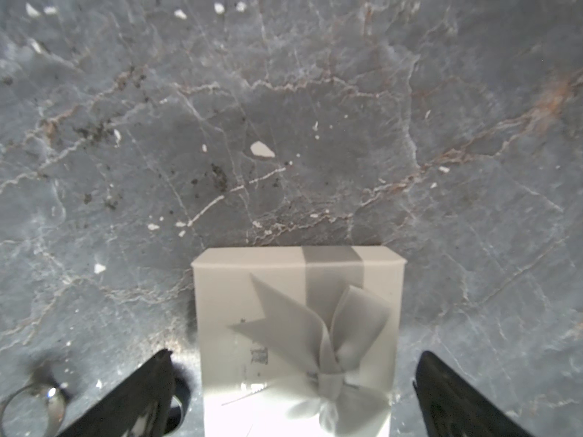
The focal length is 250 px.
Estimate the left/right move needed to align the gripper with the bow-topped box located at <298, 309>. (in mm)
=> left by 1 mm
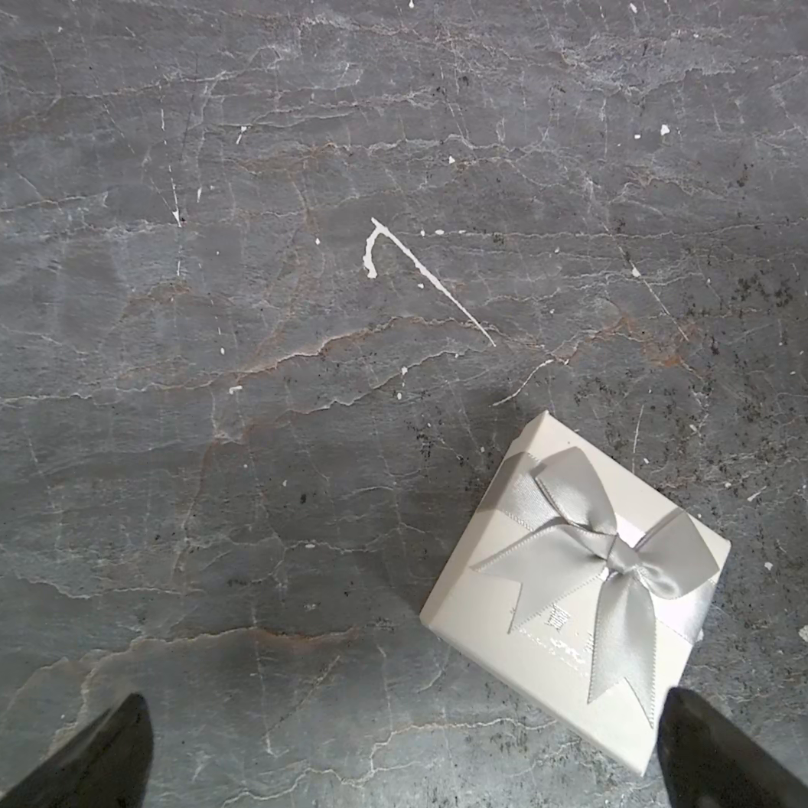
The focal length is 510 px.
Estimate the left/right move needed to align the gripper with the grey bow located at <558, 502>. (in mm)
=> right by 47 mm
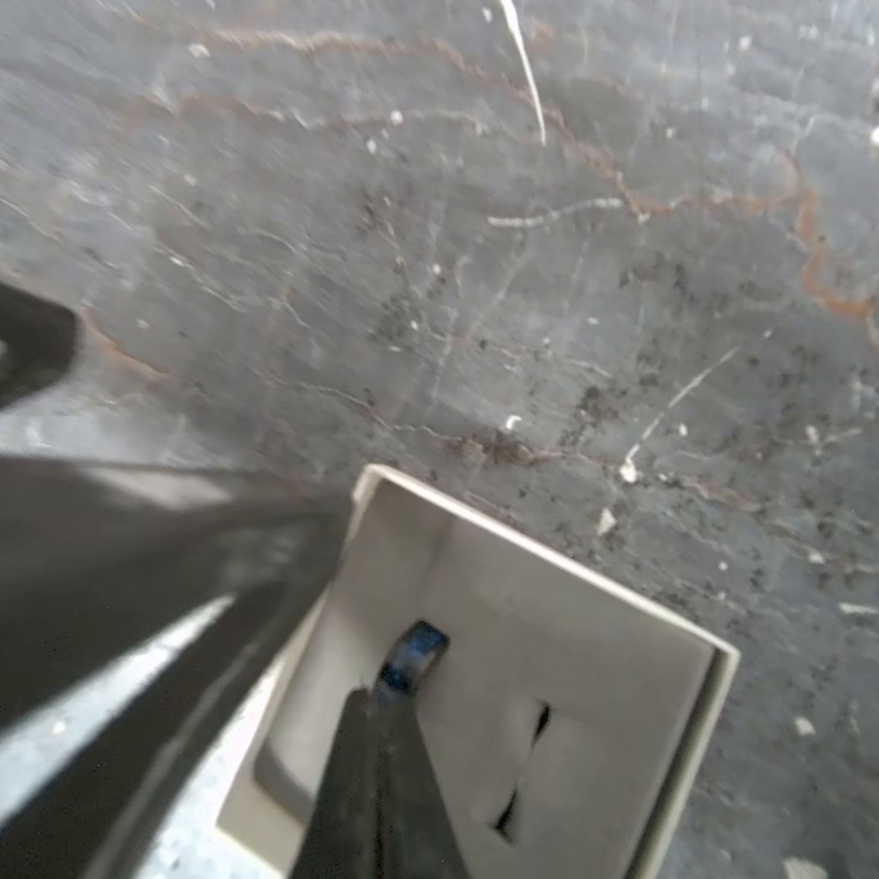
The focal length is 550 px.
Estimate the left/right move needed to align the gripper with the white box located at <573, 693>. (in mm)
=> right by 38 mm
